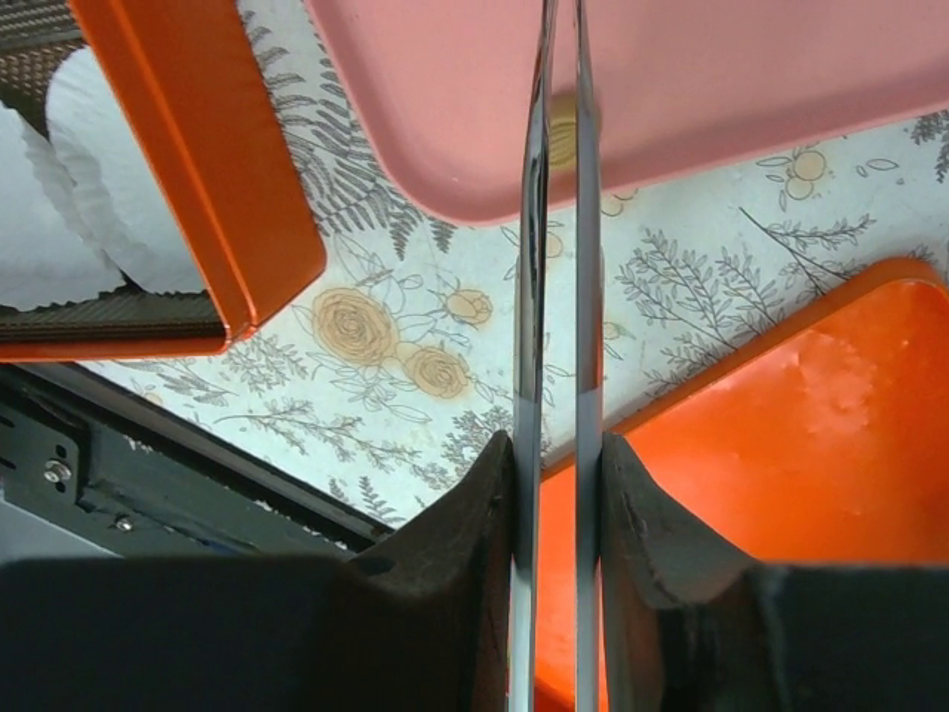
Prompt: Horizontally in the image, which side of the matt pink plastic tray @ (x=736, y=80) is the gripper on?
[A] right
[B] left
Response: B

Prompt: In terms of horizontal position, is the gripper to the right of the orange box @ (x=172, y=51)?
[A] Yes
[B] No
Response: A

